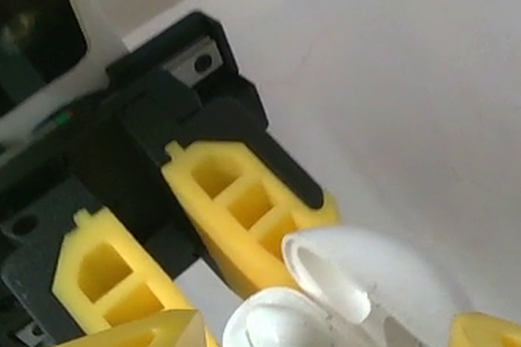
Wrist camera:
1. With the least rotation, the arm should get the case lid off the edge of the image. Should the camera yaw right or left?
Left
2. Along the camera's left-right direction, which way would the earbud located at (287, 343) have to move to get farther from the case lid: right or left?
Left
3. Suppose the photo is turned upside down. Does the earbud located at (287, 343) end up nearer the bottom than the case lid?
No
